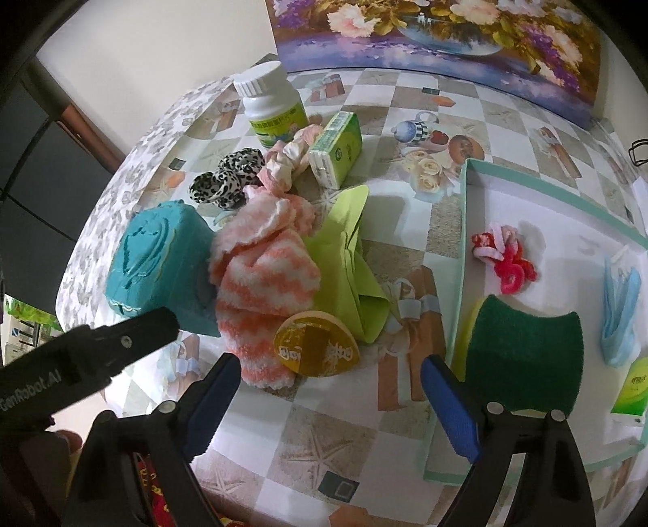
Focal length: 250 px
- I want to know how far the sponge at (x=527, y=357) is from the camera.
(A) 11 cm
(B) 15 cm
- (A)
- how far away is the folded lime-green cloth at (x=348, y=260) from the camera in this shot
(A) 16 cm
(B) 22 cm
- (A)
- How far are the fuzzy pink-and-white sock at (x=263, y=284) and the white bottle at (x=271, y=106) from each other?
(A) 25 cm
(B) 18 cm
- (B)
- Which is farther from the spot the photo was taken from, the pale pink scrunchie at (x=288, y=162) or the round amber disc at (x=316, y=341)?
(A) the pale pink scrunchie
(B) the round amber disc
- (A)
